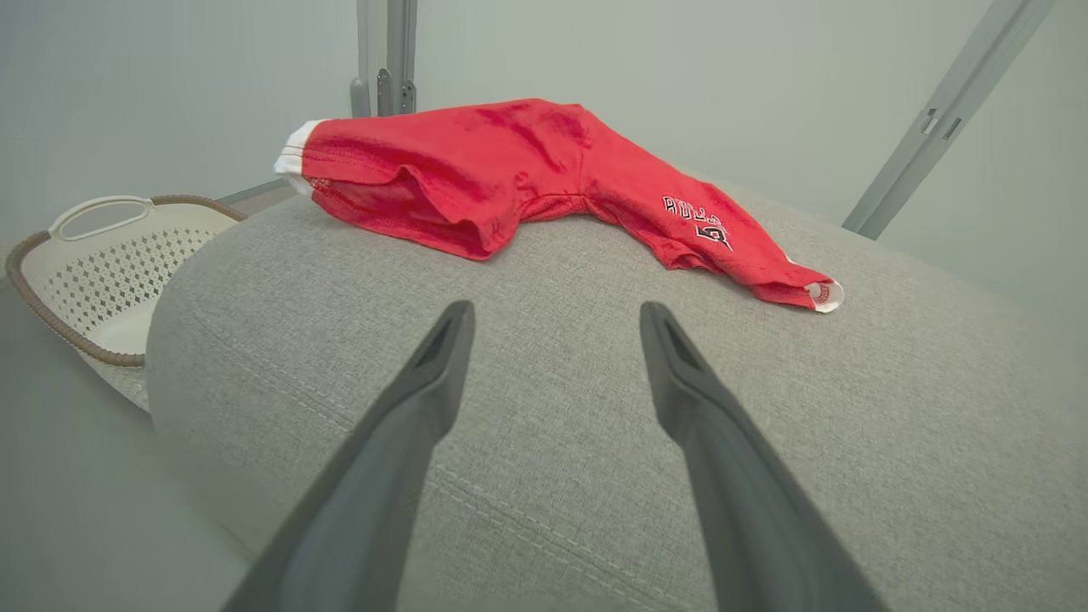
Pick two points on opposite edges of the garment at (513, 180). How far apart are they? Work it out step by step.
Real size ≈ 33.0 cm
Edge pixels: (285, 146), (749, 216)
Size in pixels = √((749 − 285)² + (216 − 146)²) = 469 px
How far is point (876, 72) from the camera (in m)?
0.595
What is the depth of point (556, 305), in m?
0.240
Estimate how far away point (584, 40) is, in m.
0.709
